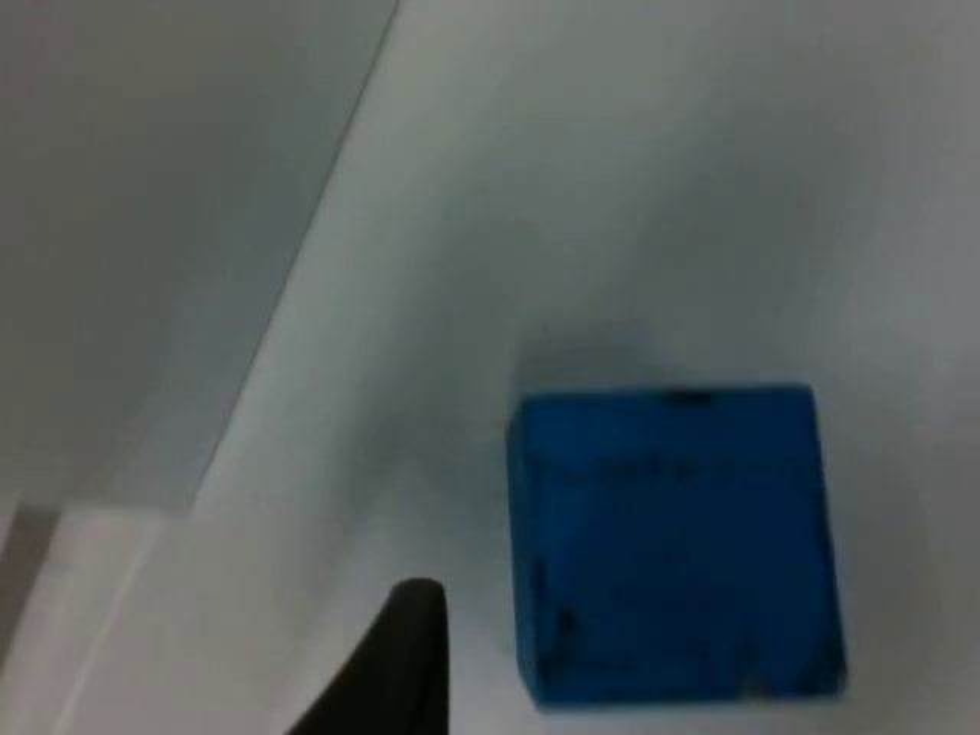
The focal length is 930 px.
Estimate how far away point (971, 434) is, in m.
0.201
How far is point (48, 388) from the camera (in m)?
0.121
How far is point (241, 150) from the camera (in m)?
0.155
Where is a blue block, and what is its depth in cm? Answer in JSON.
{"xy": [676, 581], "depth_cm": 14.4}
